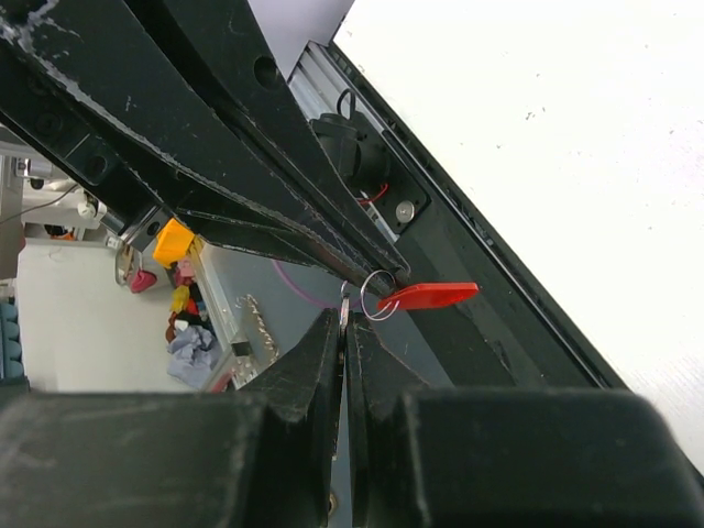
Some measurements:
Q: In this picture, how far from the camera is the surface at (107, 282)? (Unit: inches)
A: 104.1 inches
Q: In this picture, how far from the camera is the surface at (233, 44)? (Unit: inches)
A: 4.3 inches
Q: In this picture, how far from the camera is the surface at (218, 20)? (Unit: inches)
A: 4.1 inches
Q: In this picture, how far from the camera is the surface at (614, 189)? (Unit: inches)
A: 15.8 inches
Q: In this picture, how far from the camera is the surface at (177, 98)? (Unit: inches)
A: 4.1 inches
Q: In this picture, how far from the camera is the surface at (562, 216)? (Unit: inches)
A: 17.1 inches
